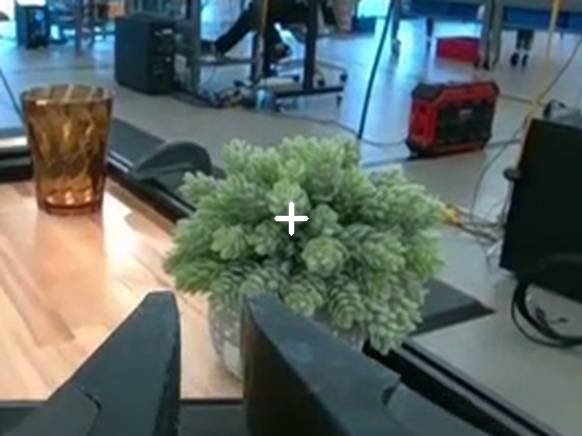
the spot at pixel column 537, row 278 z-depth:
2.6 m
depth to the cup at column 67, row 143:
0.6 m
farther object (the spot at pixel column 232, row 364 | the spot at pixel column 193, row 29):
the spot at pixel column 193, row 29
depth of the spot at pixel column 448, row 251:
2.9 m
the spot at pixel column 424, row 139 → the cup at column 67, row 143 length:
3.4 m
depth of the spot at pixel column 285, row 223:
0.4 m
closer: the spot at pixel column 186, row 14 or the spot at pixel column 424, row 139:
the spot at pixel column 424, row 139
